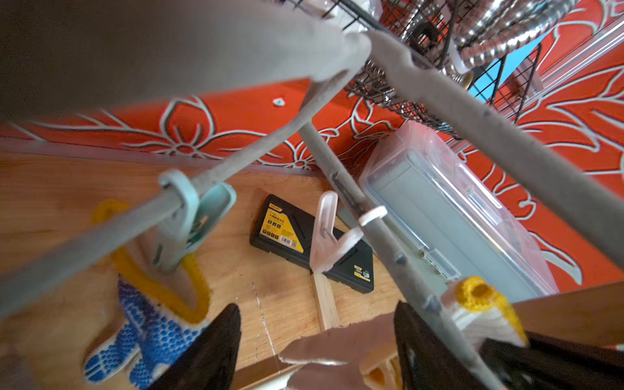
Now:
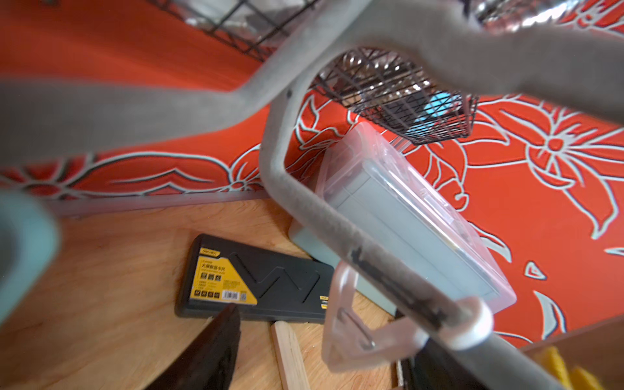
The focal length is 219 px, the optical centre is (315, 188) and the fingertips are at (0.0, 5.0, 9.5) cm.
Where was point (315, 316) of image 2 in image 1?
[347, 278]
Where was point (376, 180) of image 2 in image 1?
[416, 169]
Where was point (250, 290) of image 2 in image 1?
[299, 241]
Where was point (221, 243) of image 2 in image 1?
[283, 203]
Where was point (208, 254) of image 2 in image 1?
[274, 208]
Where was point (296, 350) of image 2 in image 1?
[330, 295]
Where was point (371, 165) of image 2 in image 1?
[413, 156]
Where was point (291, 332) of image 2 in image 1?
[326, 281]
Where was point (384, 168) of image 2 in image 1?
[425, 159]
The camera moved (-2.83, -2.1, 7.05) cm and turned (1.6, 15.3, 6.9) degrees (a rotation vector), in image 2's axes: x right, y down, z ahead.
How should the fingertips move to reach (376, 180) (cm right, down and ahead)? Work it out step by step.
In image 1: (416, 169)
Lens distortion: small
Without the rotation = (416, 169) rotated by (-1.6, -15.3, -6.9) degrees = (349, 169)
Shift in x = 349 - 376 = -27 px
Pixels from centre = 349 - 315 = 34 px
Depth = (focal length * move right - pixels from centre * move ahead) / shift = (219 * (-2.83) - 34 * 7.05) / (-27) = (-619.77 - 239.7) / (-27) = -859.47 / (-27) = 31.8 cm
Right of the camera = (x - centre x) * depth / focal length = (376 - 315) * 31.8 / 219 = 8.9 cm
Down from the camera = (y - centre y) * depth / focal length = (180 - 188) * 31.8 / 219 = -1.2 cm
From the fingertips = (right, down, depth) - fingertips = (8.9, -1.2, 31.8) - (0.0, 5.0, 9.5) = (8.9, -6.2, 22.3) cm
Between the fingers? no
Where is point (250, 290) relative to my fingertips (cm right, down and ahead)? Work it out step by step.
In image 1: (299, 241)
Lens distortion: small
Without the rotation = (299, 241) rotated by (-1.6, -15.3, -6.9) degrees = (245, 256)
Shift in y = 256 - 290 = -34 px
Pixels from centre = 256 - 188 = 68 px
Depth = (focal length * move down - pixels from centre * move ahead) / shift = (219 * (-2.1) - 68 * 7.05) / (-34) = (-459.9 - 479.4) / (-34) = -939.3 / (-34) = 27.6 cm
Right of the camera: about -8.2 cm
Down from the camera: about 12.0 cm
From the fingertips = (right, down, depth) - fingertips = (-8.2, 12.0, 27.6) - (0.0, 5.0, 9.5) = (-8.2, 7.0, 18.1) cm
Between the fingers? no
